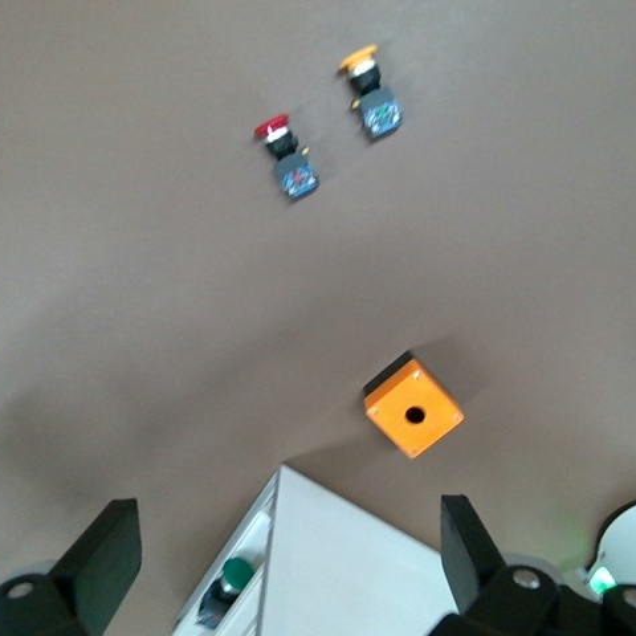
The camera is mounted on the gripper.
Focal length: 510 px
Input: Suppose the picture is rotated 180 degrees. Which side of the gripper would the green cap @ (236, 569) then be on, left or right?
Output: Right.
Input: If a vertical line through the gripper splits the frame and I delete the piece holding the green cap @ (236, 569), is it the left or right piece that gets deleted?
Output: Left.
